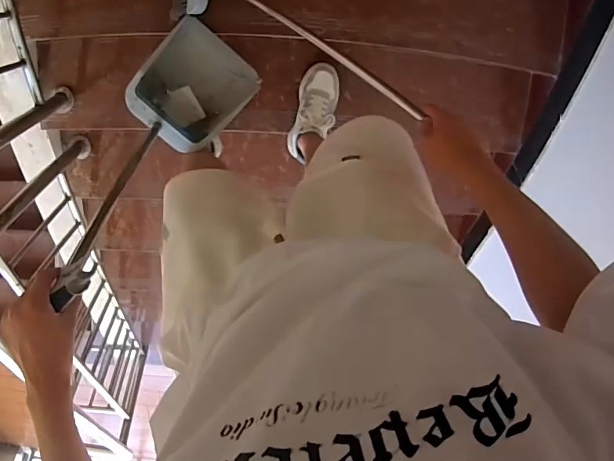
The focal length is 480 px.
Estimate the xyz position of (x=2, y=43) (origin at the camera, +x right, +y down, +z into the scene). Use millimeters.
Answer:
(-884, -554, 1128)

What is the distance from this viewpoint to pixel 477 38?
4.280 ft

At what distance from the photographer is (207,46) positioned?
3.751 feet

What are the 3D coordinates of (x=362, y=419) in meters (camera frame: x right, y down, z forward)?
(0.035, 0.115, 0.277)

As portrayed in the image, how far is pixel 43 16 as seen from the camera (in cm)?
113.0

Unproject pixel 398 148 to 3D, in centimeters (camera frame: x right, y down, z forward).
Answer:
(14.8, -13.0, 75.8)

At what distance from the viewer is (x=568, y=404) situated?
234 millimetres

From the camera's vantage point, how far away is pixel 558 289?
1.530 feet

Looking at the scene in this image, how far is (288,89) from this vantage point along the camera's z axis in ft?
4.69

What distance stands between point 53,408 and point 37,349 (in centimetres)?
6.8

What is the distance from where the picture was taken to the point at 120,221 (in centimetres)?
216.8

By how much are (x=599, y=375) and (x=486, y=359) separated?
0.08m

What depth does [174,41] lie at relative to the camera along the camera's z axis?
1.16 m

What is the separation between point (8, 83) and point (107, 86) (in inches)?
13.39

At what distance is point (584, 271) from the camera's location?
46.2cm

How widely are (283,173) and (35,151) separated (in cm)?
90.4
